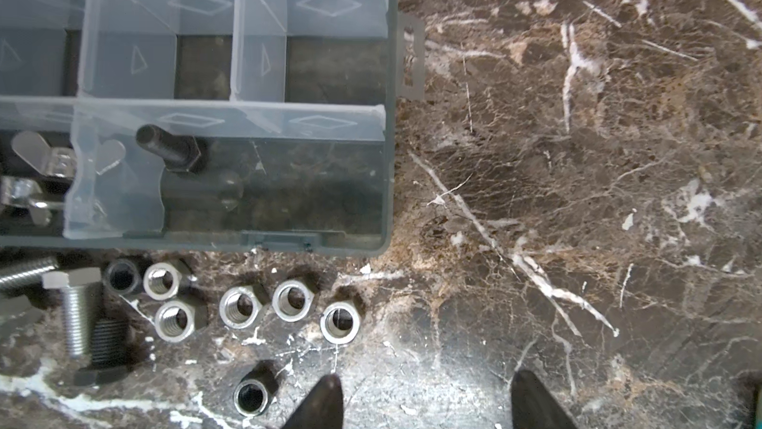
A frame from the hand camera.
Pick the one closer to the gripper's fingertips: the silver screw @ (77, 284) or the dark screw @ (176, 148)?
The dark screw

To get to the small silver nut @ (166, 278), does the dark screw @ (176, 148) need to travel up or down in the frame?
Down

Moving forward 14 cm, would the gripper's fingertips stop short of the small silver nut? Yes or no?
No

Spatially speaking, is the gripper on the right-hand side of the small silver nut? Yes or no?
Yes

